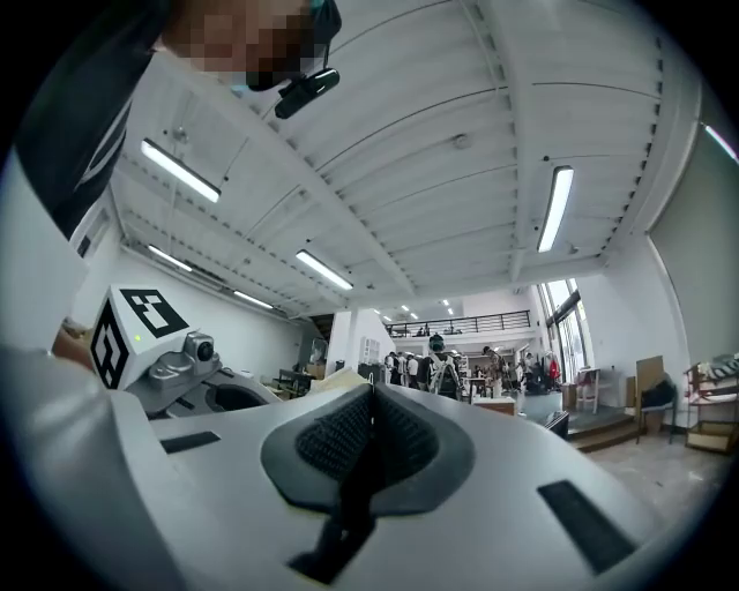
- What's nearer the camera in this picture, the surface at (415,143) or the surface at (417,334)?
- the surface at (415,143)
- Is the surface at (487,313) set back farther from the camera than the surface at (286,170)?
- yes
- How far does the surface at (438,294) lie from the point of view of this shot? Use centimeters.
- about 369 cm
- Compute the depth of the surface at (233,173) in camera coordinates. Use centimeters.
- about 160 cm
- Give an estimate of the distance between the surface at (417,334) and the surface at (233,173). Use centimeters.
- about 658 cm
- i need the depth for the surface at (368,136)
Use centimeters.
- about 132 cm
